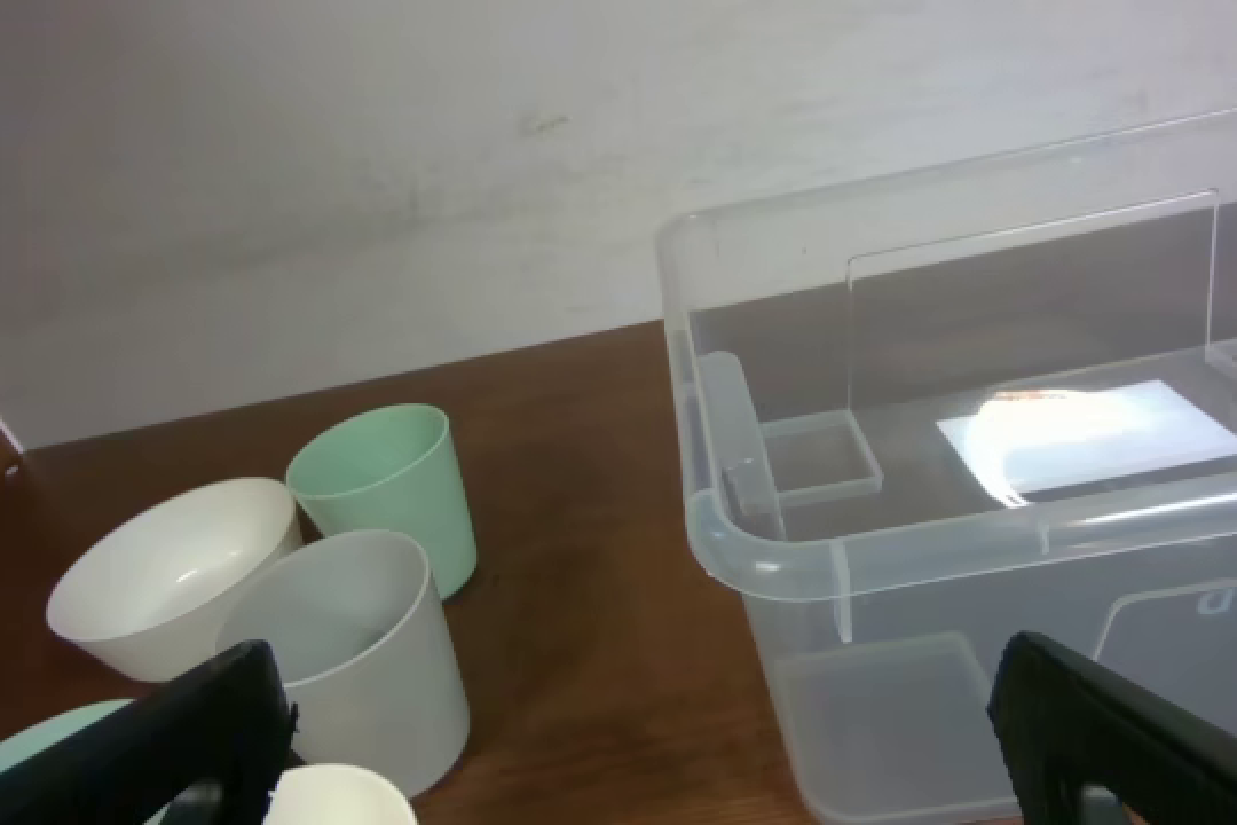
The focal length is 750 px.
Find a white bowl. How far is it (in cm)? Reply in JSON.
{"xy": [145, 594], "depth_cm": 39.7}
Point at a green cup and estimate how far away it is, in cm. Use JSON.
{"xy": [379, 443], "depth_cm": 37.5}
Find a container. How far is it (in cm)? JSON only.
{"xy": [1025, 351], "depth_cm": 41.9}
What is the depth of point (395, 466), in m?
0.38
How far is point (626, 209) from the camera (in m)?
0.58
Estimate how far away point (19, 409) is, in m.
0.62
